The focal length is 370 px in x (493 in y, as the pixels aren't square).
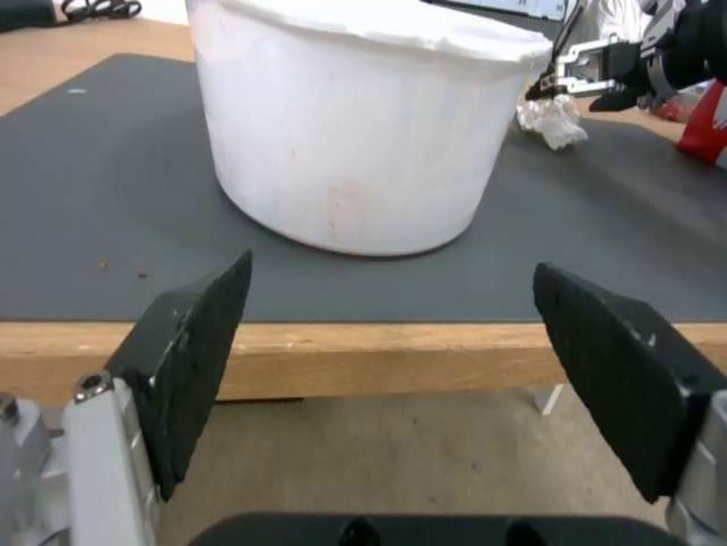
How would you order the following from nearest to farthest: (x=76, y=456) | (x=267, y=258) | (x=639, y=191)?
(x=76, y=456)
(x=267, y=258)
(x=639, y=191)

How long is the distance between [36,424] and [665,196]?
0.507 meters

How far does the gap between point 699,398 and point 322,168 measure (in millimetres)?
156

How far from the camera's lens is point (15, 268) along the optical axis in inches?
6.90

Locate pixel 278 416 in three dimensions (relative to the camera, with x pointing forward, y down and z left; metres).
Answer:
(1.083, 0.313, 0.247)

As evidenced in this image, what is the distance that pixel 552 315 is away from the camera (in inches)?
4.67

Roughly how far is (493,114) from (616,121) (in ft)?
1.869

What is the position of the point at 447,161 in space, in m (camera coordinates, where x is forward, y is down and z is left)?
(0.196, -0.045, -0.046)

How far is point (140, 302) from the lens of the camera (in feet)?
0.569

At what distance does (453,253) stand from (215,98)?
0.525 ft

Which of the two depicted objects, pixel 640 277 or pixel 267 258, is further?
pixel 640 277

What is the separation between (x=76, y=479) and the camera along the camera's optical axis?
0.200 ft

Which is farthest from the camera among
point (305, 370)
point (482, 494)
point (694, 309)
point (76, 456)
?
point (482, 494)

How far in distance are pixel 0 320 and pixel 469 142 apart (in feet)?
0.748

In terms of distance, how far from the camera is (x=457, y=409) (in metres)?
1.185

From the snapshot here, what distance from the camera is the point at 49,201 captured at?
21.5 centimetres

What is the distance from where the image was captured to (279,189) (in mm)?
202

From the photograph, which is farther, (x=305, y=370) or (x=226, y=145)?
(x=226, y=145)

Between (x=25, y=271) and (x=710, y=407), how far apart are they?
0.255 metres

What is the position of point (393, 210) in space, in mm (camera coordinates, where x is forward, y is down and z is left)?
(201, -27, -17)

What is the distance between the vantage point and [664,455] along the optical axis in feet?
0.257

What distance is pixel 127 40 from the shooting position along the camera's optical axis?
511 mm

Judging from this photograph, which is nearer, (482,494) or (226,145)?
(226,145)
